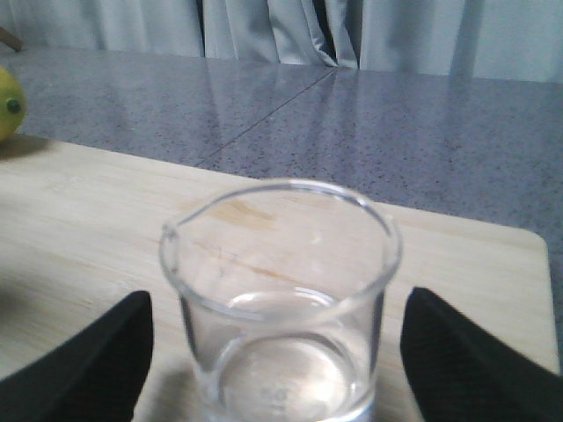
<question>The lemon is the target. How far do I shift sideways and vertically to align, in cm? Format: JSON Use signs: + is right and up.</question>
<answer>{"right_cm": -16.8, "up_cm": 3.4}</answer>
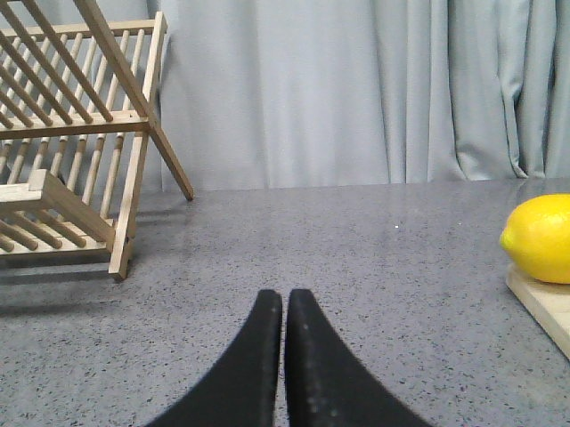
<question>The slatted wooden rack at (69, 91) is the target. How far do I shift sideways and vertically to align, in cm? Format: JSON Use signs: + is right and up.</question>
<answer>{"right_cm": -21.3, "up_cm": 1.4}</answer>
